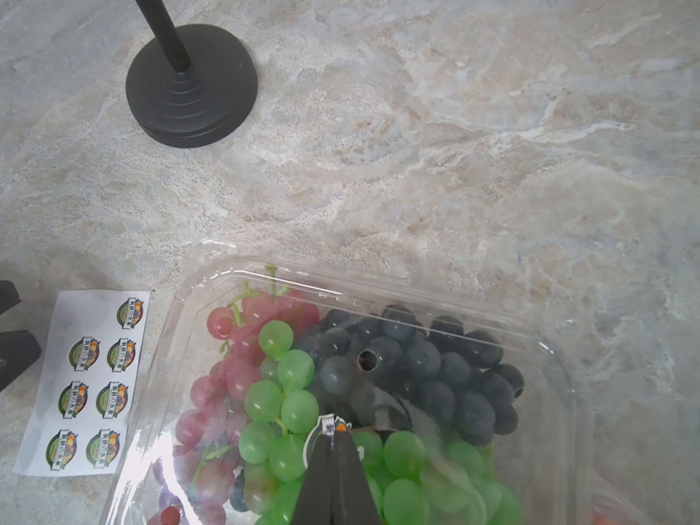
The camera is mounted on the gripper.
<question>What is the distance between the camera and the black microphone stand seen at (191, 86)?
Options: 15.3 cm | 25.2 cm</question>
<answer>25.2 cm</answer>
<question>Next, the distance between the white sticker sheet seen at (60, 409) and the black microphone stand seen at (191, 86).
Options: 25.7 cm | 49.1 cm | 93.9 cm</question>
<answer>25.7 cm</answer>
<question>From this vantage point, how far off is the white sticker sheet seen at (60, 409)?
Options: 19.3 cm | 7.7 cm | 12.1 cm</question>
<answer>19.3 cm</answer>
<question>The spot at pixel (123, 272) vs the spot at pixel (257, 389): is the first one farther from the camera?
Options: Yes | No</question>
<answer>Yes</answer>
<question>Would the spot at pixel (533, 21) be farther from the viewpoint than the spot at pixel (556, 431)?
Options: No | Yes</question>
<answer>Yes</answer>
<question>If I'm looking through this camera, how far away is the spot at pixel (101, 461)?
Options: 9.0 cm | 38.0 cm | 18.5 cm | 78.4 cm</question>
<answer>18.5 cm</answer>
